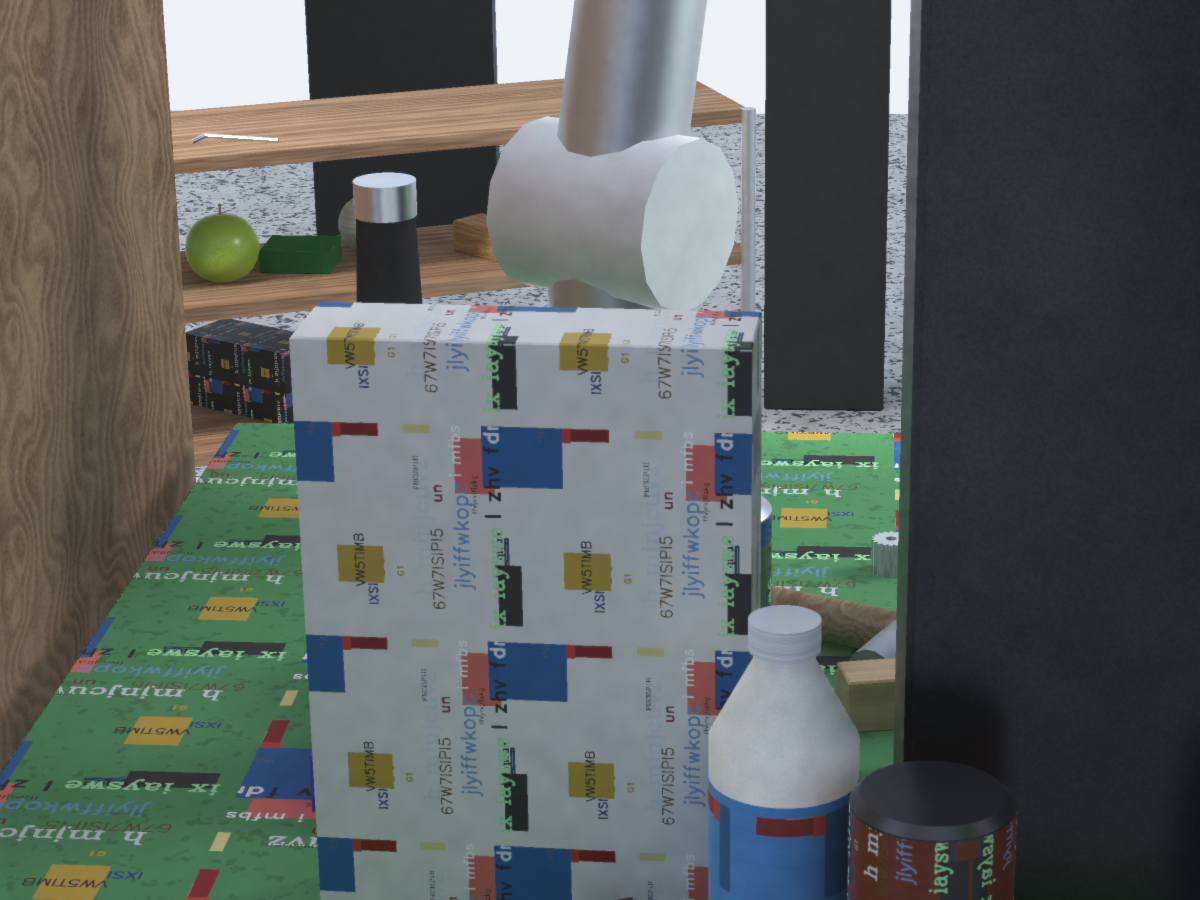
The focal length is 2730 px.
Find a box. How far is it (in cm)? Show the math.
Pixel: (522, 591)
Endpoints: (304, 601), (760, 601)
Apparent size = 760 − 304 = 456 px
Physical size ≈ 19.6 cm
Distance = focal length × physical size / apparent size = 2730 × 19.6 / 456 = 117.3 cm
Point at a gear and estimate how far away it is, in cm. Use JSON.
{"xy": [884, 554], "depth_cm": 160.6}
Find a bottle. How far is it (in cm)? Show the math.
Pixel: (781, 770)
Endpoints: (708, 752), (859, 752)
Apparent size = 859 − 708 = 151 px
Physical size ≈ 6.2 cm
Distance = focal length × physical size / apparent size = 2730 × 6.2 / 151 = 112.1 cm
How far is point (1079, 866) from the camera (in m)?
1.14
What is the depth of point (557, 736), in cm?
118.4
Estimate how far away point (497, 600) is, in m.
1.17
